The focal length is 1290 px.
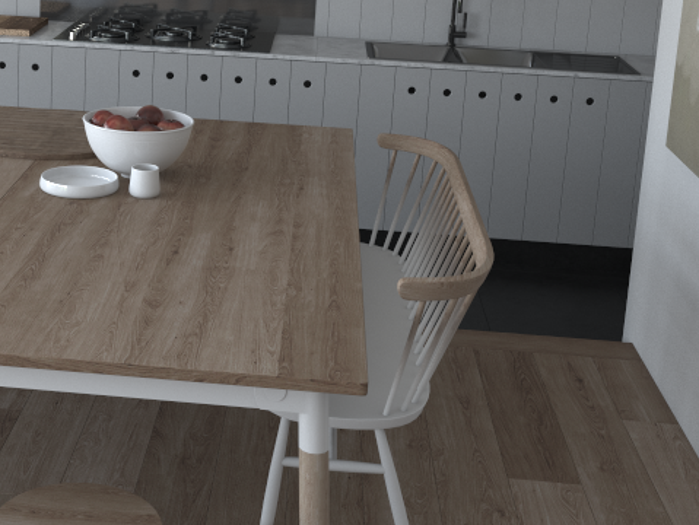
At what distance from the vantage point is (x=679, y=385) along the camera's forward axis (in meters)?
4.21

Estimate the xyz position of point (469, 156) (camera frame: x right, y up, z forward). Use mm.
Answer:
(525, 469, 5773)

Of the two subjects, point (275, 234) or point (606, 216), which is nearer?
point (275, 234)

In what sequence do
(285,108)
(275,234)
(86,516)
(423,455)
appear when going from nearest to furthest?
(86,516) < (275,234) < (423,455) < (285,108)

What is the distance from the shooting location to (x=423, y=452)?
3.85m

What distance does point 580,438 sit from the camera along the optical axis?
4037 millimetres

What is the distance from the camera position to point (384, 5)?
20.0 feet

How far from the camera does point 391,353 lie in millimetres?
3329

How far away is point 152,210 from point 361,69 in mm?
3029

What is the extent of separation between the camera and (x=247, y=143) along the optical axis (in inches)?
160

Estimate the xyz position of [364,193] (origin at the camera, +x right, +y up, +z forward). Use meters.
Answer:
(0.07, 0.31, 5.82)

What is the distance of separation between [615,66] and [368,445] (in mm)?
2694

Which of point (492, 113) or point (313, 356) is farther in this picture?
point (492, 113)

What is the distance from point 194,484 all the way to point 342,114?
2.51m

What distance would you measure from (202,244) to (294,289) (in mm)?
347

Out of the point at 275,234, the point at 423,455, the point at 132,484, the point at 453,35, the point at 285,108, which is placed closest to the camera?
the point at 275,234

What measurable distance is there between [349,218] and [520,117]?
249 cm

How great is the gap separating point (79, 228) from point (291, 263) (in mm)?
545

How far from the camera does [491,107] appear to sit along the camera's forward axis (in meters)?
5.70

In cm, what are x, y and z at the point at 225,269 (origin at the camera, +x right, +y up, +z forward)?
(-28, -2, 295)

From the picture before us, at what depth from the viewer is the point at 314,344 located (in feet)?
8.47

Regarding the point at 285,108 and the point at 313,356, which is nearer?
the point at 313,356

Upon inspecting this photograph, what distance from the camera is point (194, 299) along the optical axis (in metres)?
2.75
